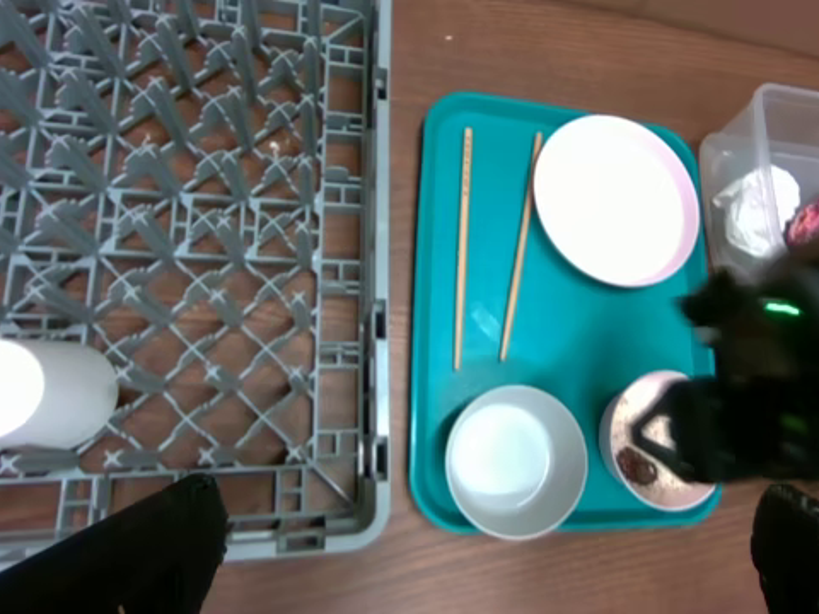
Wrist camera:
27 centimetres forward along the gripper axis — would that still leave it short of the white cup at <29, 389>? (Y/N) N
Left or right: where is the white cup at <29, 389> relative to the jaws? For the white cup at <29, 389>, it's left.
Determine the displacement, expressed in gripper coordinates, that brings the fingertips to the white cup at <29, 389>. It's 26.2 centimetres left, 10.6 centimetres down and 18.8 centimetres forward.
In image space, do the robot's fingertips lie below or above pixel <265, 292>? In the camera image, the robot's fingertips are below pixel <265, 292>.
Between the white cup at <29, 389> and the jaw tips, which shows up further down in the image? In the image, the jaw tips appear further down.
